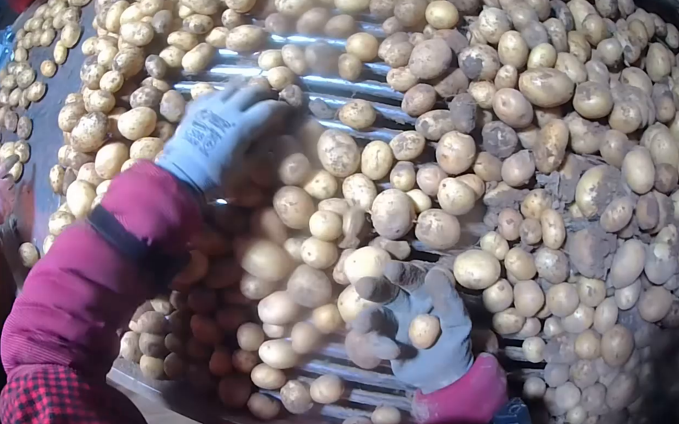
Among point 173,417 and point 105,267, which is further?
point 173,417

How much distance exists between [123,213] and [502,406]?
0.39 m

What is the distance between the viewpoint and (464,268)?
36.0 centimetres

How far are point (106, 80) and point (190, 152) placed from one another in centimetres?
21.7

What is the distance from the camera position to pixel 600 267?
0.28m

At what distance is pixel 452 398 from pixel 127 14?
65.3 centimetres

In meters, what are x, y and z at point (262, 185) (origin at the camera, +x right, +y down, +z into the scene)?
(-0.087, -0.031, 0.376)

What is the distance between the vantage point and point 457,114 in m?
0.35

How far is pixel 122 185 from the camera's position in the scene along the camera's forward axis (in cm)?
24.3

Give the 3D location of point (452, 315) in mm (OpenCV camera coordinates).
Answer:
(100, 92, 276)

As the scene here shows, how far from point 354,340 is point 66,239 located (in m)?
0.31

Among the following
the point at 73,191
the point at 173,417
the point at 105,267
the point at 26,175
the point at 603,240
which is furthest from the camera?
the point at 173,417

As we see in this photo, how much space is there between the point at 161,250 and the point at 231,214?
114 mm

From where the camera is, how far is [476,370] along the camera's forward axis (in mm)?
291

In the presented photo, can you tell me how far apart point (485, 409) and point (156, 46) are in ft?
2.00

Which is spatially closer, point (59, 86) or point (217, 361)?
point (217, 361)

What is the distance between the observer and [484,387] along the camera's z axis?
27.4 centimetres

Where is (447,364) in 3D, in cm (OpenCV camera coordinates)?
(10.3, 14.4, 28.4)

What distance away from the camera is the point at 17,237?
1.420ft

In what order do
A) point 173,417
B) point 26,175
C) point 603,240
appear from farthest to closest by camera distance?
1. point 173,417
2. point 26,175
3. point 603,240

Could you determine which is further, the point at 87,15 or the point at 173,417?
the point at 173,417

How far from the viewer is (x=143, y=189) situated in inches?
9.62

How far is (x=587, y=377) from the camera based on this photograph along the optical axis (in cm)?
31.3
